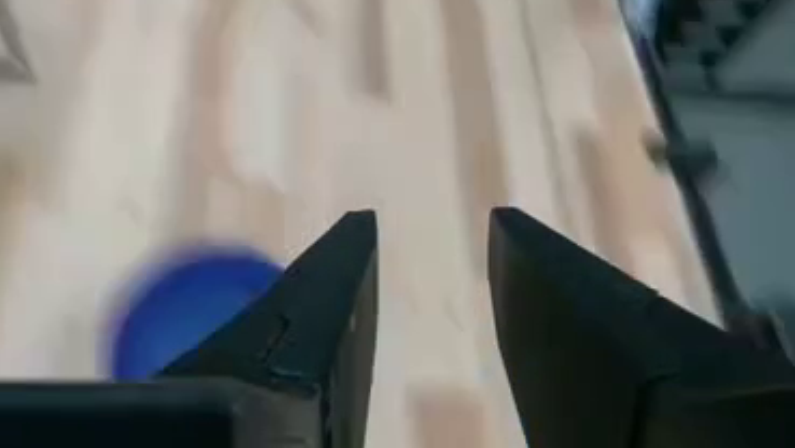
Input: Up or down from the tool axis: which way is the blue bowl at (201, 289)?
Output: down
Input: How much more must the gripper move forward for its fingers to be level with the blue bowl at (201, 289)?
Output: 0.295 m
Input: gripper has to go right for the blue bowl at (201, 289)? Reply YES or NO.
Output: NO
